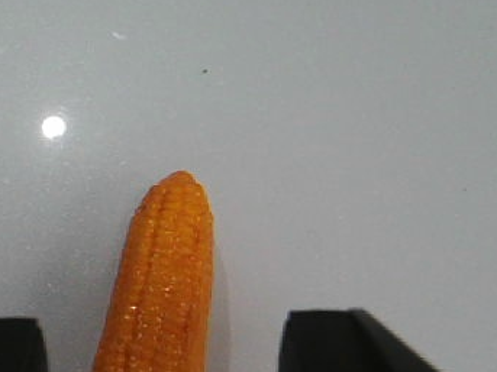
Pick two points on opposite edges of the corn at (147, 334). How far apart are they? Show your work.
True size ≈ 3.9 cm
Edge pixels: (106, 323), (204, 349)
Apparent size = √((204 - 106)² + (349 - 323)²) = 101 px
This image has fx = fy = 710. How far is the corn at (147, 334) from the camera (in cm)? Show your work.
Distance from the camera = focal length × true size / apparent size = 710 × 3.9 / 101 = 27.4 cm
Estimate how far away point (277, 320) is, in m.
0.322
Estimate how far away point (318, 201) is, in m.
0.348
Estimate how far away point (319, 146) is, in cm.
36.1
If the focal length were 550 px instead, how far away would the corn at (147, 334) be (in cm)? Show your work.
Distance from the camera = focal length × true size / apparent size = 550 × 3.9 / 101 = 21.2 cm
